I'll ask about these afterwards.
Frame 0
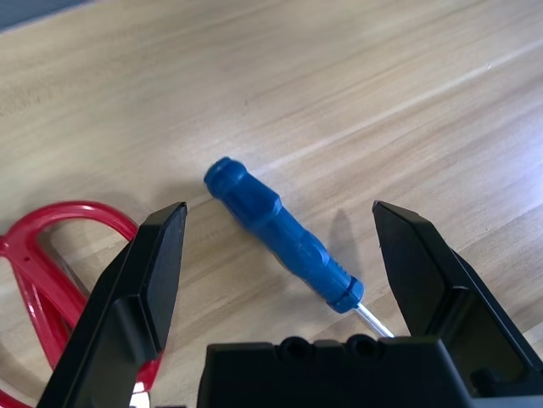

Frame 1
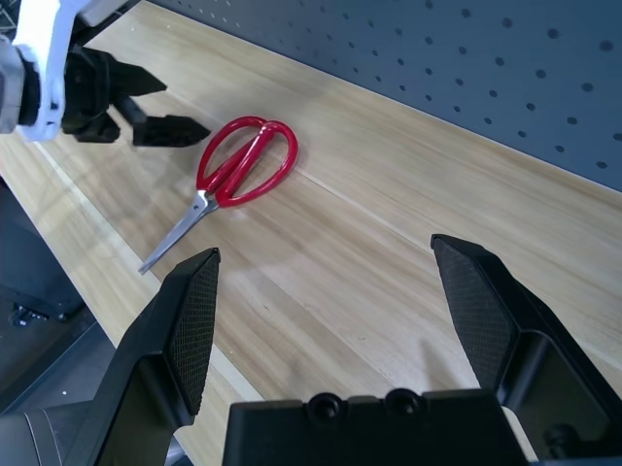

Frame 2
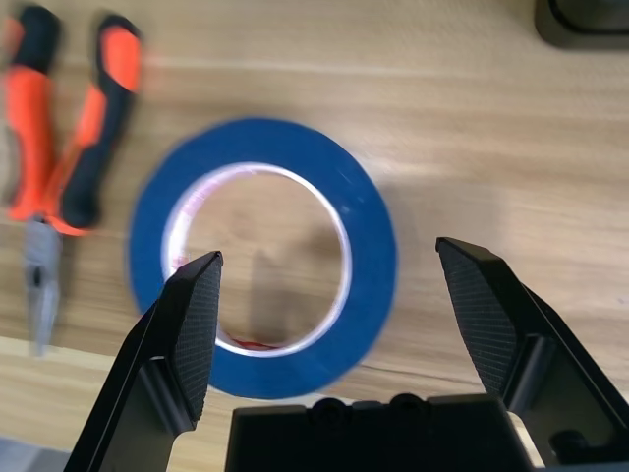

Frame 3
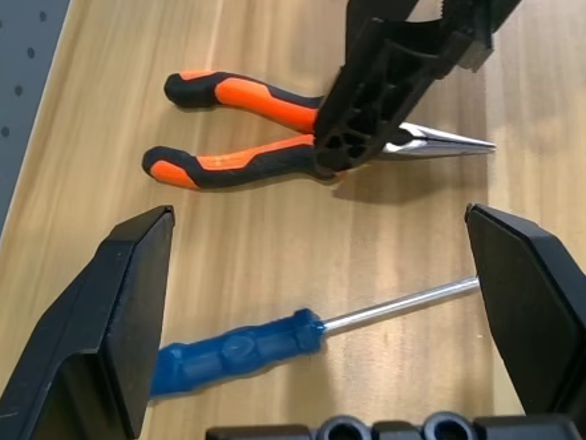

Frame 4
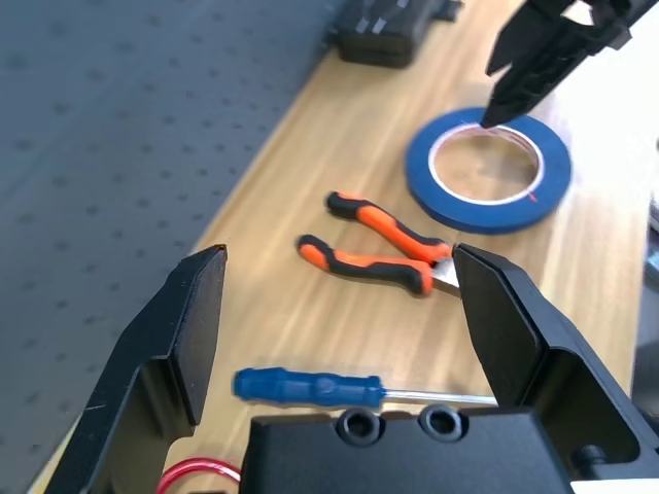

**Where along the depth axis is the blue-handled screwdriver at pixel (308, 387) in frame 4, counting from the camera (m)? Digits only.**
0.236

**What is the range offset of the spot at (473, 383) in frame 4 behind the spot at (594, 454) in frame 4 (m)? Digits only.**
0.166

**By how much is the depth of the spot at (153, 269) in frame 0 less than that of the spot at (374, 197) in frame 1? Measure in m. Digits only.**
0.191

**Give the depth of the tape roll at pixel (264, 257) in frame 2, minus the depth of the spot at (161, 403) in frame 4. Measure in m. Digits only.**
0.102

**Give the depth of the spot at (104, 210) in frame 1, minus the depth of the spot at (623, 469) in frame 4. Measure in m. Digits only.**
0.274

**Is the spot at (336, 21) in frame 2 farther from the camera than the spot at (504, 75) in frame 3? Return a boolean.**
False

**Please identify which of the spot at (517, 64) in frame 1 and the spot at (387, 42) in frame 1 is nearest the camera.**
spot at (517, 64) in frame 1

